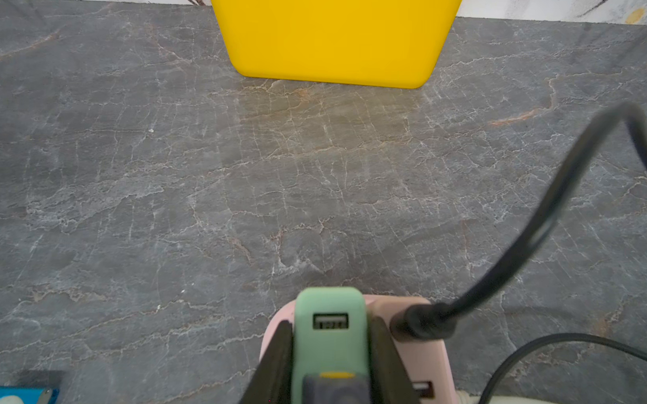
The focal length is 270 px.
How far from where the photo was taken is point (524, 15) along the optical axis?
13.48 inches

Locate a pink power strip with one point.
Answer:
[428, 363]

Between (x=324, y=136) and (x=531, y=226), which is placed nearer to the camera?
(x=531, y=226)

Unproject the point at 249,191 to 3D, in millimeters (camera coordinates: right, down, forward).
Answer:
(-58, -8, 213)

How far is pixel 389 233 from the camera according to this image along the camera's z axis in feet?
0.654

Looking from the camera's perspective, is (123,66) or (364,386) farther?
(123,66)

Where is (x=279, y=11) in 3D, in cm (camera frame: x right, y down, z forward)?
(-3.6, -14.5, 20.9)

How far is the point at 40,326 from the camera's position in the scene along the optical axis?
17.0cm

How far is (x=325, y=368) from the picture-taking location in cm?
7.9

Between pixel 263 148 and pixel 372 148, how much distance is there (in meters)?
0.096

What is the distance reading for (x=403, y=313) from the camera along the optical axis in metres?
0.090

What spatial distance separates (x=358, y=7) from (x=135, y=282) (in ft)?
0.805

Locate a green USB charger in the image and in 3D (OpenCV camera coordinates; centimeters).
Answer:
(330, 350), at (0.2, 4.0, 8.1)

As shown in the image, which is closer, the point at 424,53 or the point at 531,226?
the point at 531,226

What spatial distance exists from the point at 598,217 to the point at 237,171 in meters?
0.289

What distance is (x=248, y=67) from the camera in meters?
0.258

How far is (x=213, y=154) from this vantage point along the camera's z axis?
0.750 feet

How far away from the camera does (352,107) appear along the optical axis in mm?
256

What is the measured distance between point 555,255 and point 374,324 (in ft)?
0.605
